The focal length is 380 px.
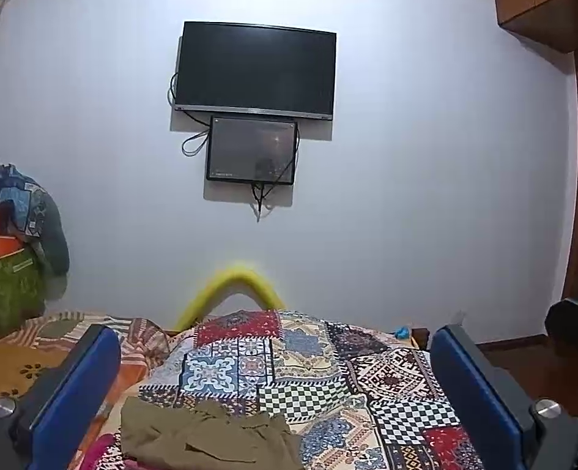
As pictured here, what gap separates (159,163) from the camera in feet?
5.471

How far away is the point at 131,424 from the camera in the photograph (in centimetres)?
56.6

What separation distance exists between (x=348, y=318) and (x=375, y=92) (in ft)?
3.823

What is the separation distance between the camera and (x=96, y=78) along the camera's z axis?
5.096 ft

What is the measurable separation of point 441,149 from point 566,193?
1.095m

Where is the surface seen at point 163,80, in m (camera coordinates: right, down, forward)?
(-0.596, -0.731, 1.607)

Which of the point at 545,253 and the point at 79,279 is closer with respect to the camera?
the point at 79,279

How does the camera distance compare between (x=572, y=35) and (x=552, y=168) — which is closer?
(x=572, y=35)

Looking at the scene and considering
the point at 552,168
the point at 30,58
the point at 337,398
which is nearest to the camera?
the point at 337,398

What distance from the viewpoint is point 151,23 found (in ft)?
5.083

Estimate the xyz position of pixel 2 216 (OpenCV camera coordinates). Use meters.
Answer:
(-1.283, -0.069, 1.326)

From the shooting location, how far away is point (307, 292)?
6.129ft

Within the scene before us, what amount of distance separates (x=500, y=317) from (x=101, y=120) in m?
2.548

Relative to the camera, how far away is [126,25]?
5.026ft

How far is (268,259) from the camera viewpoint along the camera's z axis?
71.31 inches

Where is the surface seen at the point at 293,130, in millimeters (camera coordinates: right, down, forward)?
(21, -472, 1662)

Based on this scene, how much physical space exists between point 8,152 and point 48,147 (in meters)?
0.262

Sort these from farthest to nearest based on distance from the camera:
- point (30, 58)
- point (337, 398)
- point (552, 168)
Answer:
1. point (552, 168)
2. point (30, 58)
3. point (337, 398)

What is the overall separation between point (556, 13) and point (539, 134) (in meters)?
0.796

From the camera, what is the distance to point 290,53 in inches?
63.27

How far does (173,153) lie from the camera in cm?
167.1

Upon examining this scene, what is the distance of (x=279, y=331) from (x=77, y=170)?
4.267ft

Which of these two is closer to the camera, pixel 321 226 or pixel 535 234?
pixel 321 226
